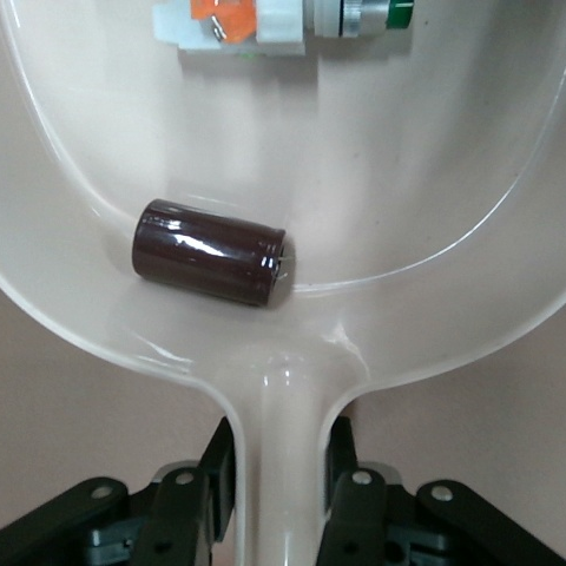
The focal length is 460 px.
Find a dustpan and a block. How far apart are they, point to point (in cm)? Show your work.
Dustpan: pixel (427, 177), depth ≈ 18.0 cm
Block: pixel (210, 251), depth ≈ 17.1 cm
Gap across the image ≈ 8.9 cm
Depth gap = 18.0 - 17.1 = 0.9 cm
Distance = √(gap across the image² + depth gap²) = √(8.9² + 0.9²) = 8.9 cm
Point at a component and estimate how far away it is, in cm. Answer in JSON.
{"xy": [274, 18], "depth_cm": 15.4}
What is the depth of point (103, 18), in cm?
16.8
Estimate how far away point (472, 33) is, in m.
0.167
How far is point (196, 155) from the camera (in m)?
0.184
